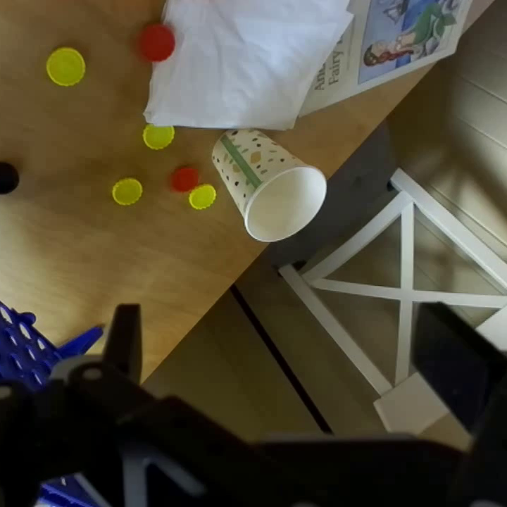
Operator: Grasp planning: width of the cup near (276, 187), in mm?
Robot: 75 millimeters
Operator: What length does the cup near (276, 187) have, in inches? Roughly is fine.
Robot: 5 inches
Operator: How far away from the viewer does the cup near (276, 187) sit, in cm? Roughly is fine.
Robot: 51 centimeters
